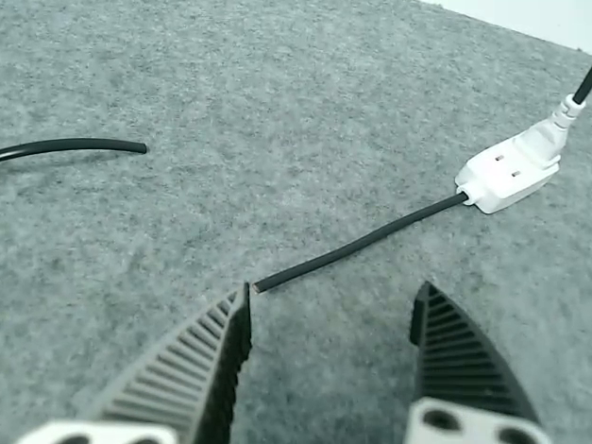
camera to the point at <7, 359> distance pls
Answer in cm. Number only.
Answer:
14.6
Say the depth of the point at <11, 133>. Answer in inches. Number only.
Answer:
7.9
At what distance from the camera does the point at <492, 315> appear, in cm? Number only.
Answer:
19.2
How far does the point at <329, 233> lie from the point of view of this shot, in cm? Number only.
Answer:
20.1
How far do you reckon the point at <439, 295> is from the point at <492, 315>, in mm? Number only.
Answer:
99
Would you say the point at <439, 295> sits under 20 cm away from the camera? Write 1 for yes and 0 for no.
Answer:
1
